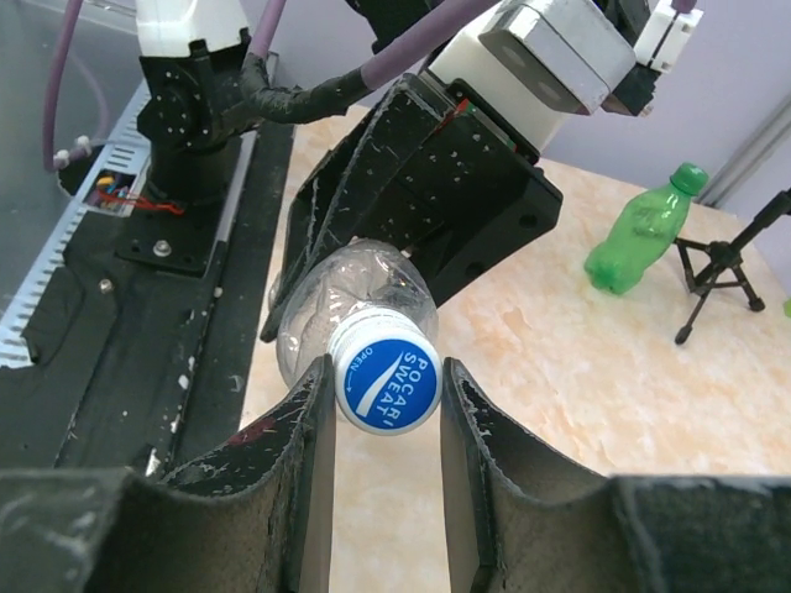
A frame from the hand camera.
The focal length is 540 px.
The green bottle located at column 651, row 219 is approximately 6 cm in width.
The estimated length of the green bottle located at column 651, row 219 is 16 cm.
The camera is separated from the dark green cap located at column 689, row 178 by 51 cm.
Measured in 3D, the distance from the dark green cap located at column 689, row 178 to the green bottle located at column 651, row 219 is 5 cm.
